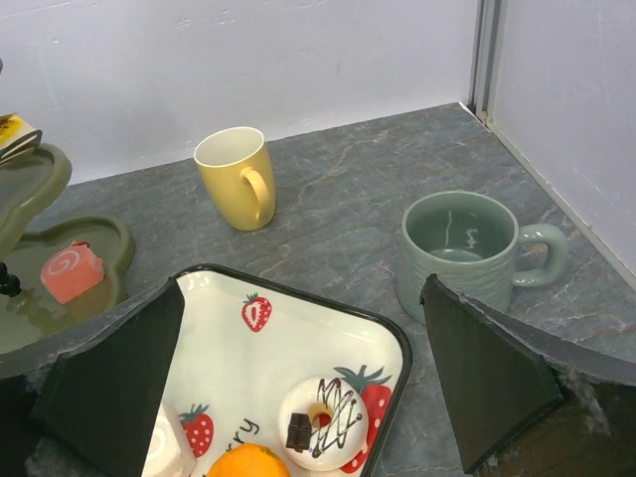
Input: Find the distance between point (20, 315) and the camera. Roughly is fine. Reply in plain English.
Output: About 463 millimetres from the camera.
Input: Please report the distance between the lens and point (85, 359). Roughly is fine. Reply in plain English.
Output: That's 83 millimetres.
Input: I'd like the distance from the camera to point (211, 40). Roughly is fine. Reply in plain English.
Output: Around 585 millimetres.
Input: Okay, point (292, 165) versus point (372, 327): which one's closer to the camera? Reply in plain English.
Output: Looks like point (372, 327).
